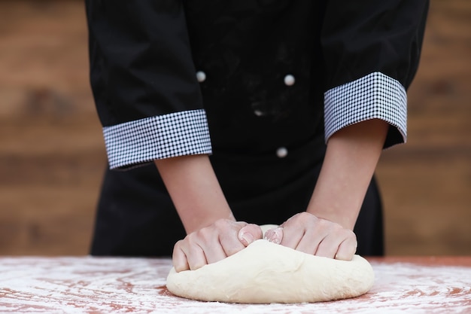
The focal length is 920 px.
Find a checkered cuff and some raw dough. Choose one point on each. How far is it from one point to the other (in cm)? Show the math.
Checkered cuff: at (157, 138), depth ~ 110.3 cm
Raw dough: at (274, 277), depth ~ 100.1 cm
Gap across the image ~ 20.5 cm
Depth gap = 110.3 - 100.1 = 10.2 cm
Distance = sqrt(gap across the image**2 + depth gap**2) = sqrt(20.5**2 + 10.2**2) = 22.9 cm
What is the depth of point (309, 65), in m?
1.27
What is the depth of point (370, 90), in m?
1.09
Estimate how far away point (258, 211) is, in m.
1.37
